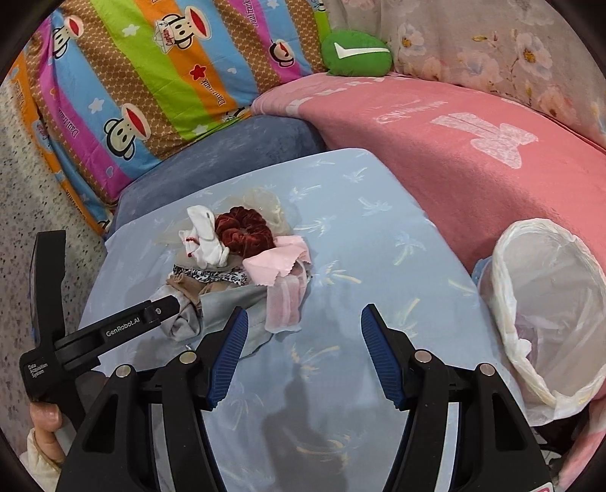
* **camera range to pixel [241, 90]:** 80.3 cm.
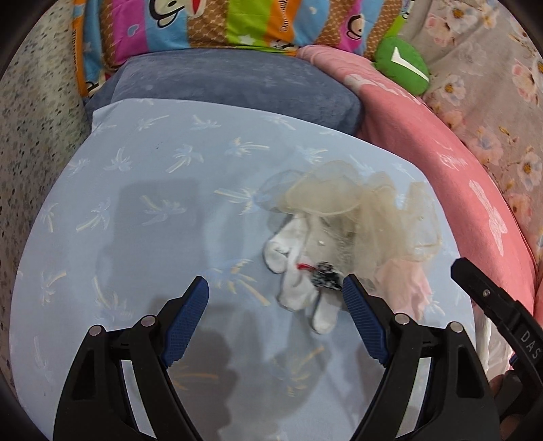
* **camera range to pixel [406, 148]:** 45.7 cm.
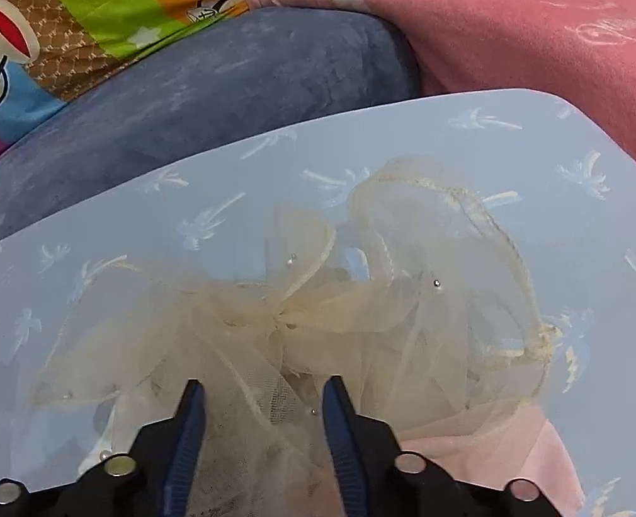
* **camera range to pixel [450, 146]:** 24.7 cm.
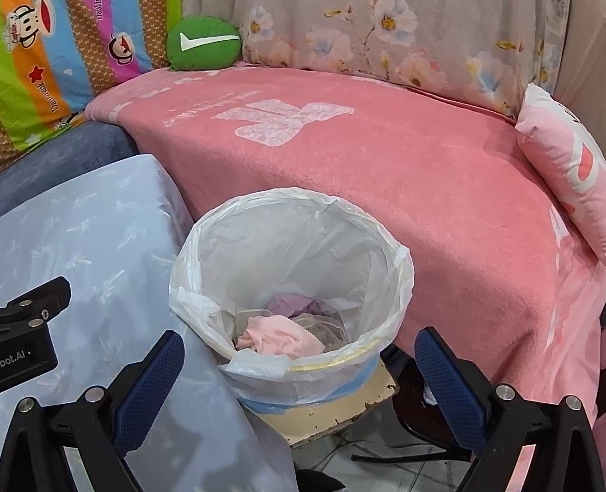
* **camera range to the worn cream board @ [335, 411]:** 41.0 cm.
